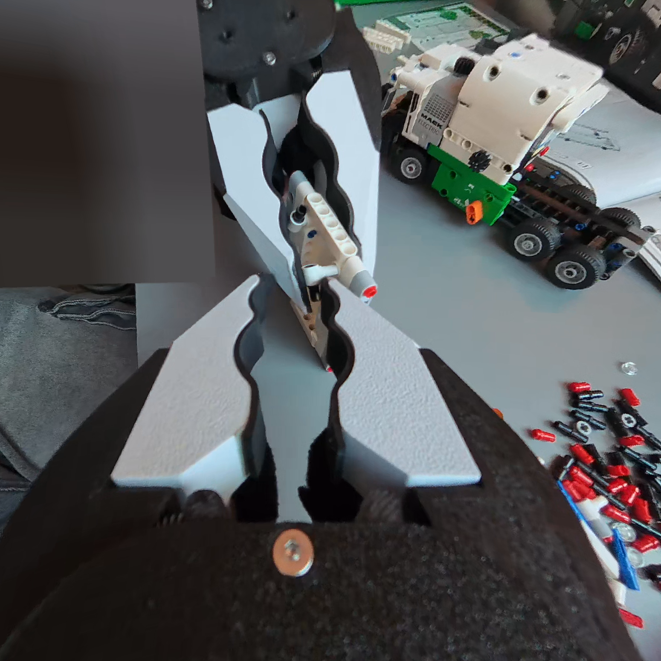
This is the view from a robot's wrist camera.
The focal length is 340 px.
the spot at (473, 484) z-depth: 6.6 centimeters
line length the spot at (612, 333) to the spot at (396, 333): 22.0 centimeters
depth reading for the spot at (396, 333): 10.2 centimeters
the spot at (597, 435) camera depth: 21.1 centimeters
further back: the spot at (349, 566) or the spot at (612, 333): the spot at (612, 333)
